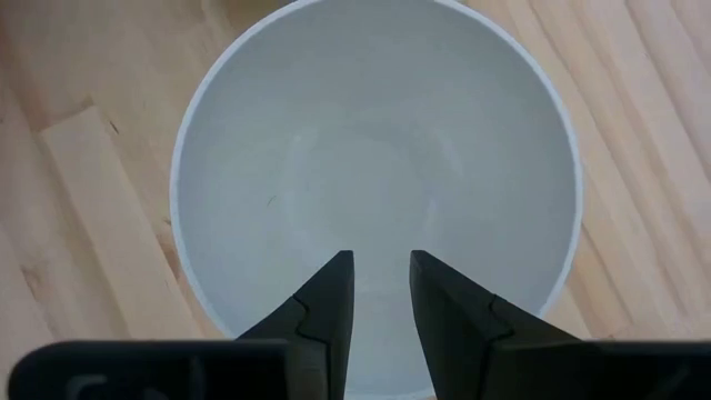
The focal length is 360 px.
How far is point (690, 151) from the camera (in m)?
0.24
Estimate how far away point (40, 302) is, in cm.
24.2
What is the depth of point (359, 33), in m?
0.15
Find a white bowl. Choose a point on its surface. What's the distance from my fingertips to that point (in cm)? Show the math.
Where the fingertips would meet: at (388, 264), depth ≈ 10.9 cm
White bowl: at (376, 139), depth ≈ 23.1 cm
Ahead = object depth − fingertip depth = 23.1 − 10.9 = 12.2 cm
Right of the fingertips ≈ 0.4 cm
Down from the fingertips ≈ -5.9 cm
Distance = √(ahead² + right² + down²) = √(12.2² + 0.4² + (-5.9)²) = 13.6 cm
